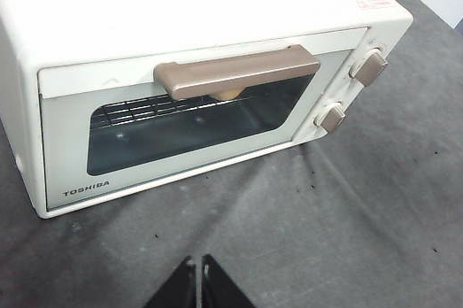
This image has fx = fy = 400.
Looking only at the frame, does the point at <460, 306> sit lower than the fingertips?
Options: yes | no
yes
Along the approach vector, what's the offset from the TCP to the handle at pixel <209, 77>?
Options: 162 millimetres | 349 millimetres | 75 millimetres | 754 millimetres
162 millimetres
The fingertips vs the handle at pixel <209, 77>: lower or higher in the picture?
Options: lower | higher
lower
